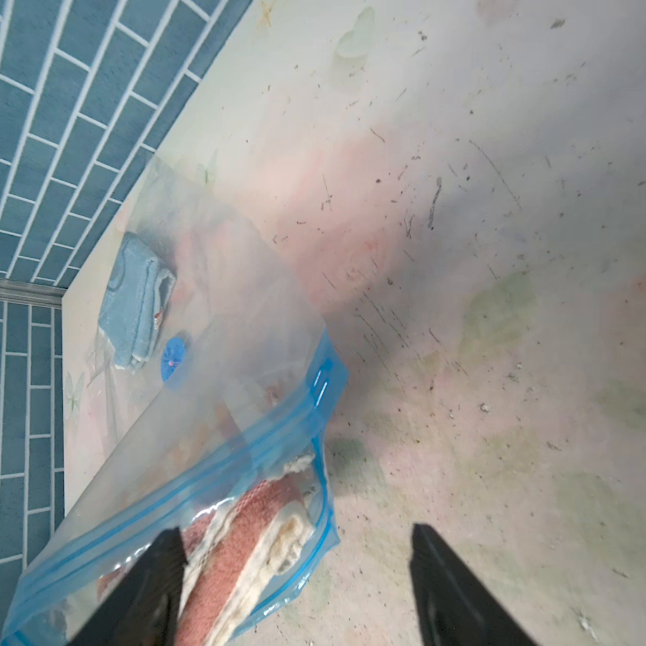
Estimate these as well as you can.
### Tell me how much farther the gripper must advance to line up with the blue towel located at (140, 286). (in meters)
0.359 m.

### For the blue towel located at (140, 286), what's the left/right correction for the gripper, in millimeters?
Left 183 mm.

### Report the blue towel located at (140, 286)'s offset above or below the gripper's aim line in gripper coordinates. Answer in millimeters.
Down 61 mm.

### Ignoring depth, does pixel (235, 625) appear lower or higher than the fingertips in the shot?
Lower.

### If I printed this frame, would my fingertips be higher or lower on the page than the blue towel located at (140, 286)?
Lower.

